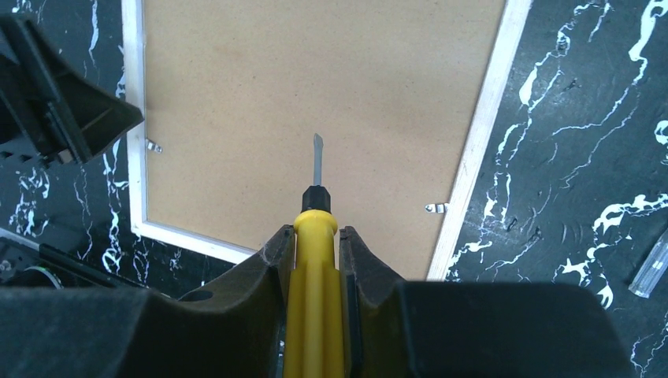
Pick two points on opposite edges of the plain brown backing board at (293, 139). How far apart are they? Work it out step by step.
Physical size ≈ 30.3 cm
Edges: (150, 139), (465, 139)
Size in pixels = 465 - 150 = 315 px
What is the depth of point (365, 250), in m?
0.110
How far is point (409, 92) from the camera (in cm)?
27.4
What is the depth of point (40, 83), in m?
0.224
